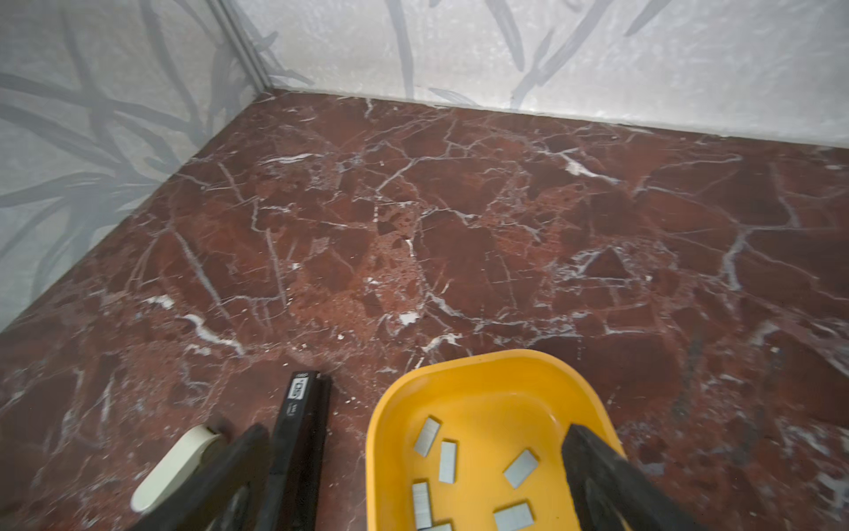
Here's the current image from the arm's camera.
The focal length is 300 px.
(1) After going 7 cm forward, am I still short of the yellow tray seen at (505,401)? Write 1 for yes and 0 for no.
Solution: 1
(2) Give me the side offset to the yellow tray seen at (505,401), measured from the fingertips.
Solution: 8.5 cm right to line up with the yellow tray seen at (505,401).
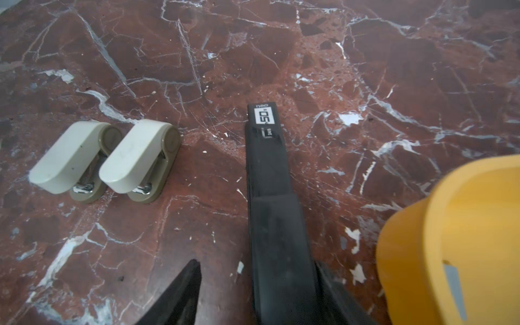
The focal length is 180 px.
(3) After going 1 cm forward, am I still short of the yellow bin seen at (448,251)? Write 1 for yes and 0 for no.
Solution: 1
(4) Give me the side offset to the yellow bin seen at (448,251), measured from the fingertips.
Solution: 13.6 cm right to line up with the yellow bin seen at (448,251).
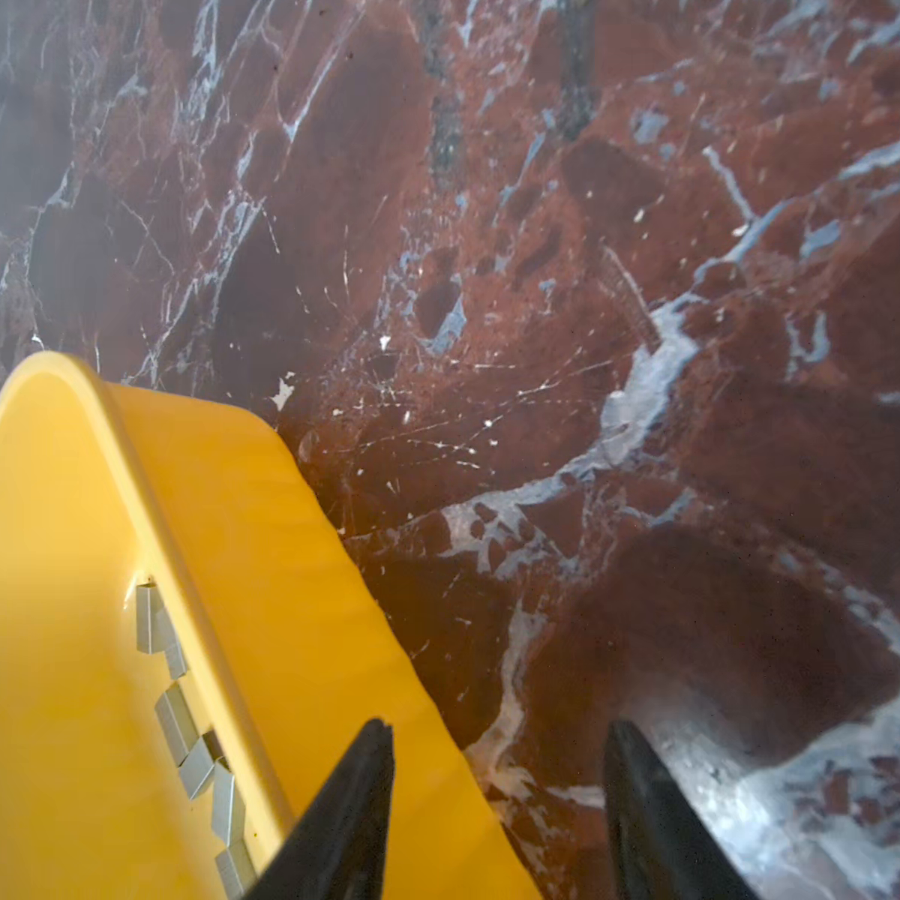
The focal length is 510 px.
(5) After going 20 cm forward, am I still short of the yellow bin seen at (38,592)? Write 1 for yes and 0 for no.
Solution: 0
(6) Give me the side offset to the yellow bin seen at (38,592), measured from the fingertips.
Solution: 17.0 cm left to line up with the yellow bin seen at (38,592).
